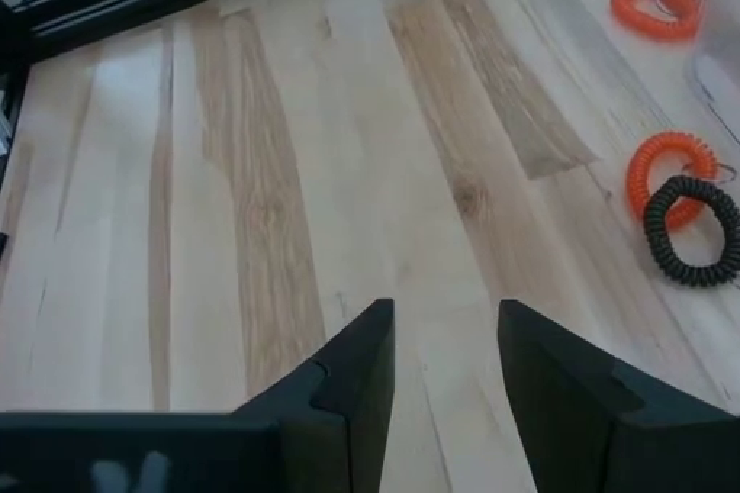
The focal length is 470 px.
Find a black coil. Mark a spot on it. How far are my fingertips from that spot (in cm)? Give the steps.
Where the fingertips would meet: pixel (447, 314), depth ≈ 10.9 cm
Black coil: pixel (682, 187), depth ≈ 22.8 cm
Ahead = object depth − fingertip depth = 22.8 − 10.9 = 11.9 cm
Right of the fingertips ≈ 12.6 cm
Down from the fingertips ≈ -4.1 cm
Total distance = √(ahead² + right² + down²) = √(11.9² + 12.6² + (-4.1)²) = 17.8 cm
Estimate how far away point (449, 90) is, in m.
0.313
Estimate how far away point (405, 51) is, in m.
0.339
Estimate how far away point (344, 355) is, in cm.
7.5
